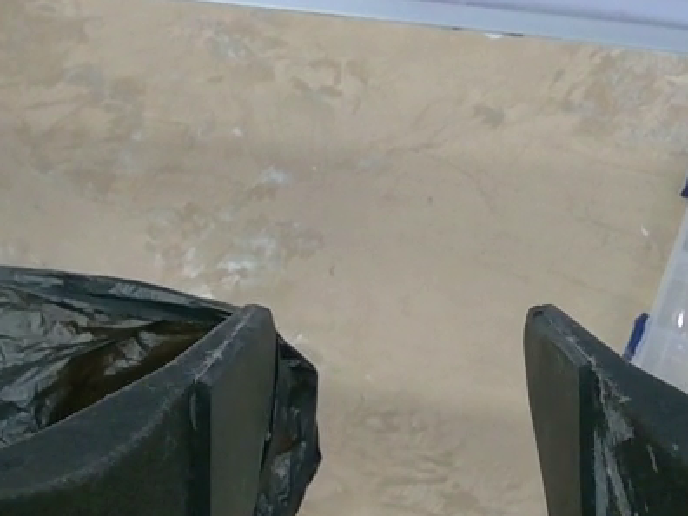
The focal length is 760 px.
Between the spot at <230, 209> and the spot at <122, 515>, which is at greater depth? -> The spot at <230, 209> is farther.
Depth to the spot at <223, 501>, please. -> Close to 0.108 meters.
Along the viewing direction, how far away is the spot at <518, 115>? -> The camera is 0.534 meters from the spot at <518, 115>.
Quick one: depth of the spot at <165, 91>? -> It's roughly 0.582 meters from the lens.
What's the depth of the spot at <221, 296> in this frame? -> 0.520 meters, roughly.
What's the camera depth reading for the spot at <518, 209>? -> Roughly 0.510 meters from the viewpoint.
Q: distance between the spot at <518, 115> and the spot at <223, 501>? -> I get 0.469 meters.
